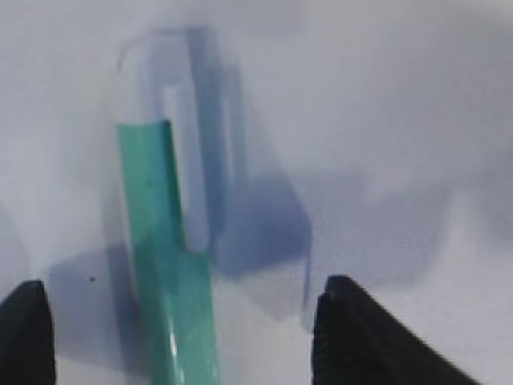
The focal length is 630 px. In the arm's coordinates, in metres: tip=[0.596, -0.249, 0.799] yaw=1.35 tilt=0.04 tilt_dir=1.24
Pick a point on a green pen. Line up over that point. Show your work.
Green pen: at (157, 123)
Spot straight below the gripper: (181, 297)
Gap right in the image ≈ -0.004 m
Gap up in the image ≈ 0.038 m
Image right, in the arm's axes = (cos(yaw), sin(yaw)) = (cos(1.35), sin(1.35)) = (0.219, 0.976)
Image up, in the arm's axes = (-sin(yaw), cos(yaw)) = (-0.976, 0.219)
Move = gap right * image right + gap up * image up = -0.004 * (0.219, 0.976) + 0.038 * (-0.976, 0.219) = (-0.038, 0.004) m
Goal = tip + move = (0.596, -0.249) + (-0.038, 0.004) = (0.558, -0.245) m
Length of the move = sqrt((-0.038)^2 + 0.004^2) = 0.038 m
Lined up to begin with (within 0.02 m)? 0.038 >= 0.02, so no
